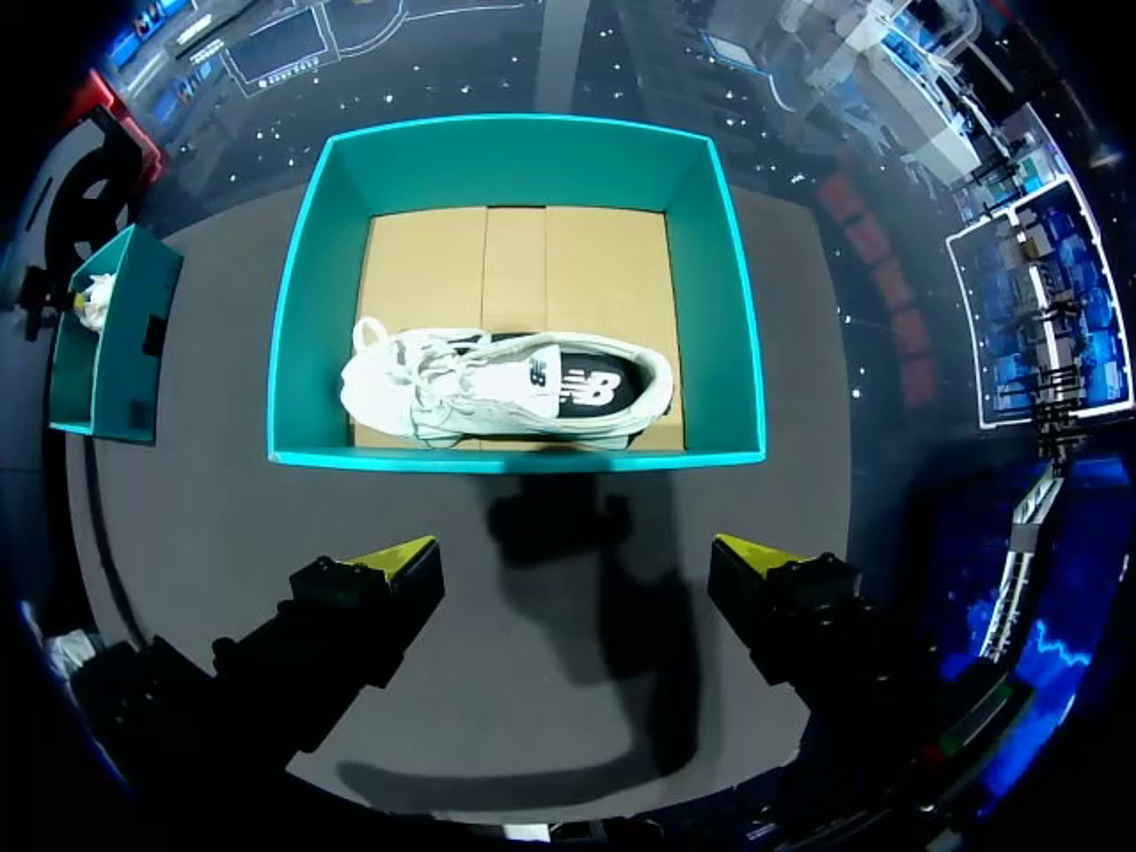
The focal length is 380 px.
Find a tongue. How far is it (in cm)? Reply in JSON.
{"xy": [526, 382], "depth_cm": 27.0}
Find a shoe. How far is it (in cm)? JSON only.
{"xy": [428, 386], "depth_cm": 26.7}
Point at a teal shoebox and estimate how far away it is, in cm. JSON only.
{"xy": [467, 160], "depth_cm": 30.1}
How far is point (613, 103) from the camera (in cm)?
43.1
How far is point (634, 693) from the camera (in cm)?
35.5
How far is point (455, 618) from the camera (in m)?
0.340
